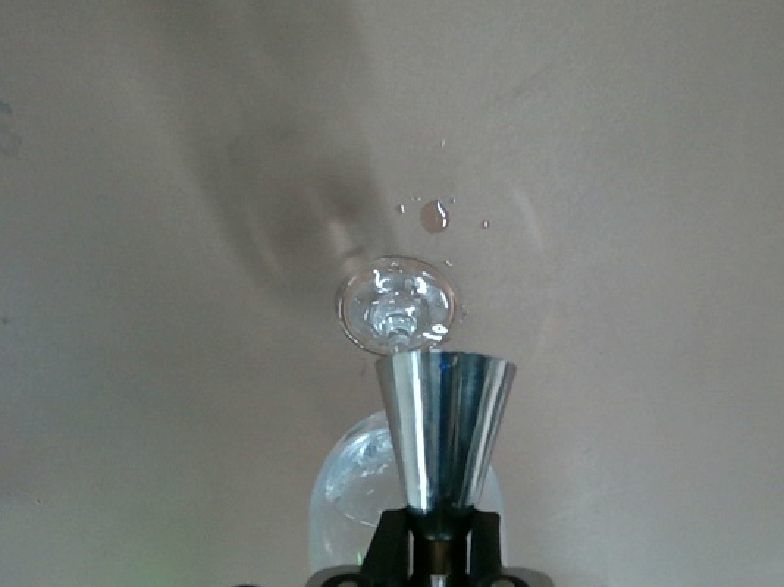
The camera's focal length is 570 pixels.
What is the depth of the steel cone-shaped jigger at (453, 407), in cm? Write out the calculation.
True size ≈ 4.3 cm
Opposite edges: (442, 353), (474, 504)
Apparent size = √((474 - 442)² + (504 - 353)²) = 154 px
Distance = focal length × true size / apparent size = 570 × 4.3 / 154 = 15.9 cm
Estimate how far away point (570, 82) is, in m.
0.265
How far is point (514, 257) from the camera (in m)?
0.322
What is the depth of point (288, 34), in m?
0.237
